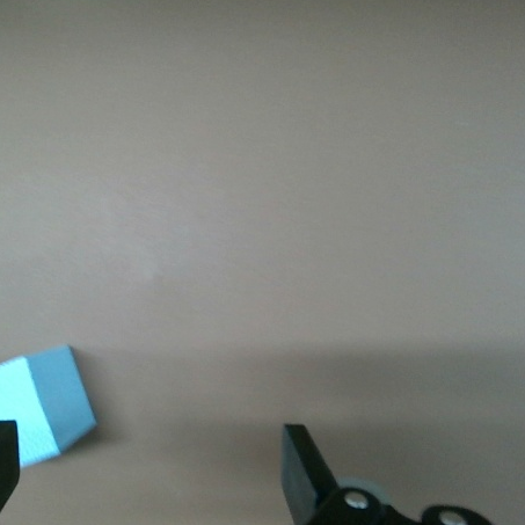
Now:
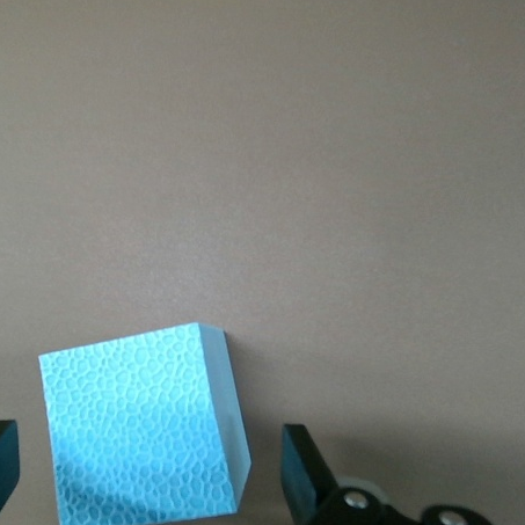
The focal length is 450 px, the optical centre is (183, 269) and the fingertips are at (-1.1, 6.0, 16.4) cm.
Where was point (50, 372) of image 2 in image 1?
out of view
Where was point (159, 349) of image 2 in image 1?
[9, 375]
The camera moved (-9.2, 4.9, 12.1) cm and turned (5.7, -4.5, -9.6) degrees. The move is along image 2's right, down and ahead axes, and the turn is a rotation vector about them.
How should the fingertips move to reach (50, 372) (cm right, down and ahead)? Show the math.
In image 1: out of view, so can't triangulate
Depth ≈ 15.7 cm
Right of the camera = (x - centre x) × depth / focal length = (50 - 183) × 15.7 / 450 = -4.6 cm
Down from the camera = (y - centre y) × depth / focal length = (372 - 269) × 15.7 / 450 = 3.6 cm
From the fingertips = (right, down, depth) - fingertips = (-4.6, 3.6, 15.7) - (-1.1, 6.0, 16.4) = (-3.5, -2.4, -0.7) cm
Would closing now pinch that exact spot? no
